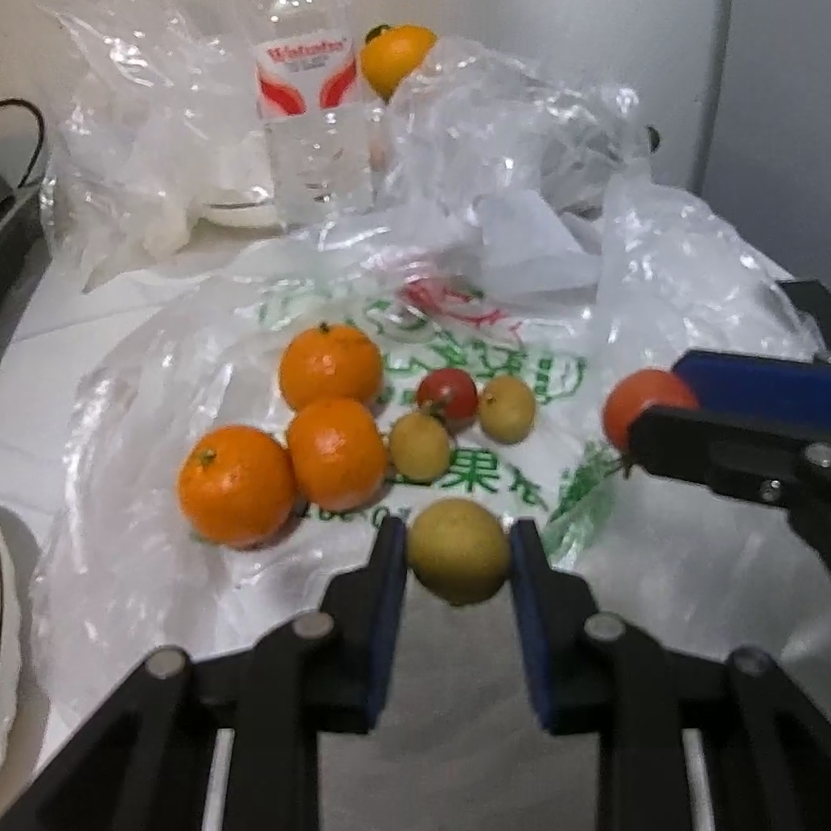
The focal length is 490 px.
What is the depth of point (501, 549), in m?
0.110
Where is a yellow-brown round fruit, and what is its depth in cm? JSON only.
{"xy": [460, 554], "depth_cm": 10.6}
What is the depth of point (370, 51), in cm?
40.4
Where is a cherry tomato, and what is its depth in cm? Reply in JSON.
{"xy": [648, 388], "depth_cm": 12.5}
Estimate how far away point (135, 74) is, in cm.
18.6
